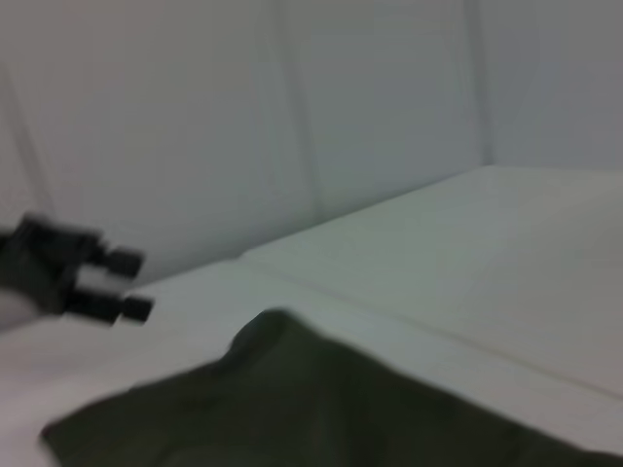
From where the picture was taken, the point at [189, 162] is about 836mm away.
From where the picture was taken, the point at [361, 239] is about 846mm away.
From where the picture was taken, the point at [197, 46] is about 814mm away.
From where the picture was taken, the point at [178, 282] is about 780mm away.
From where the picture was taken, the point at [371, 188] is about 1027mm away.
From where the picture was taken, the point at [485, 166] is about 1175mm away.
